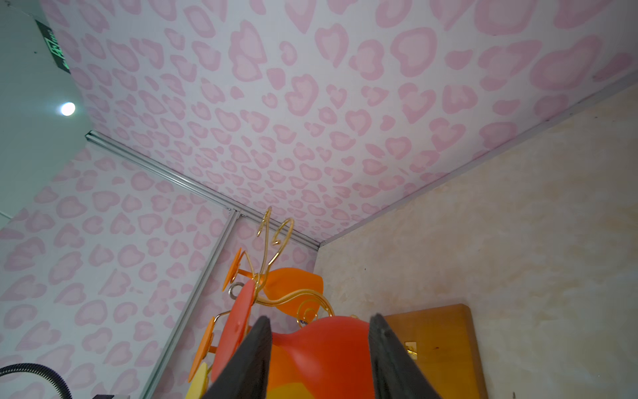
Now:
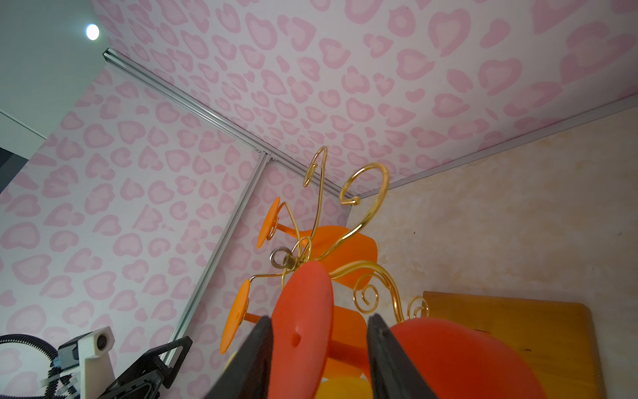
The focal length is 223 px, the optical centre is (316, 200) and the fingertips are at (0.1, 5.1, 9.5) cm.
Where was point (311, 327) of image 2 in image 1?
[243, 317]
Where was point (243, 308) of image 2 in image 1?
[203, 350]
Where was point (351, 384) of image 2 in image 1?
[291, 387]
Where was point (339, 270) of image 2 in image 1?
[284, 297]
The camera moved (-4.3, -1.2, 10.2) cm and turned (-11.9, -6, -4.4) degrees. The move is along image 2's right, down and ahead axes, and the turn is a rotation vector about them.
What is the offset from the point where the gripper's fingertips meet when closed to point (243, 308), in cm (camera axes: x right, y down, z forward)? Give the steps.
Match in image 1: (203, 350)
Lens distortion: small, but non-square pixels can throw off triangulation
Estimated depth ~ 24.9 cm
Right of the camera ~ -8.2 cm
Down from the camera ~ 11.3 cm
Offset = (right, down, depth) - fingertips = (-8.2, 11.3, 24.9) - (0.1, 5.1, 9.5) = (-8.3, 6.2, 15.4) cm
Between the fingers? no
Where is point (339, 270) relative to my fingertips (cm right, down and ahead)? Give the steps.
Match in image 1: (284, 297)
Lens distortion: small
With the camera's turn undone = (284, 297) rotated by (11.9, 6, 4.4) degrees = (304, 243)
Shift in x = 304 - 339 = -35 px
Pixels from centre = 304 - 316 = -12 px
Depth = (focal length * move right - pixels from centre * move ahead) / shift = (223 * (-4.3) - (-12) * 10.2) / (-35) = (-958.9 - (-122.4)) / (-35) = -836.5 / (-35) = 23.9 cm
Right of the camera ~ 2.5 cm
Down from the camera ~ 6.9 cm
Offset = (right, down, depth) - fingertips = (2.5, 6.9, 23.9) - (0.1, 5.1, 9.5) = (2.4, 1.8, 14.4) cm
Between the fingers? no
